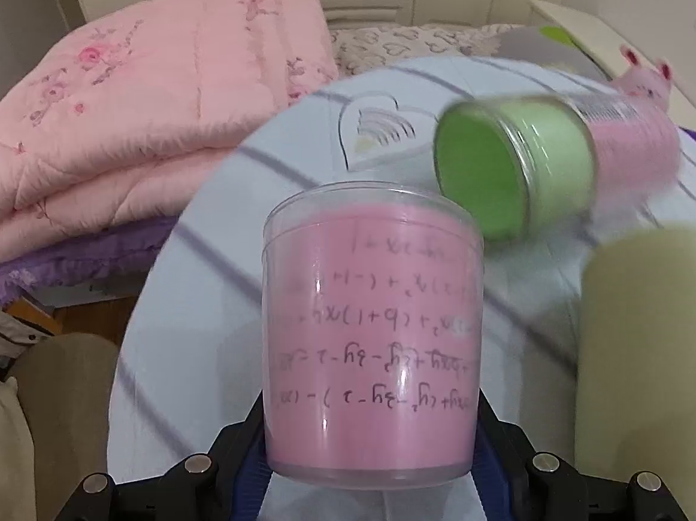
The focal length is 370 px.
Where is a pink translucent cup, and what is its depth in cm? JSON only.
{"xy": [371, 268], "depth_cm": 8.0}
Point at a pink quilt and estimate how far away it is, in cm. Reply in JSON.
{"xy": [112, 133], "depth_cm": 43.2}
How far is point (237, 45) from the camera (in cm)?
57.6
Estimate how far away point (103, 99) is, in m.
0.46
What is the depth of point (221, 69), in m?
0.53
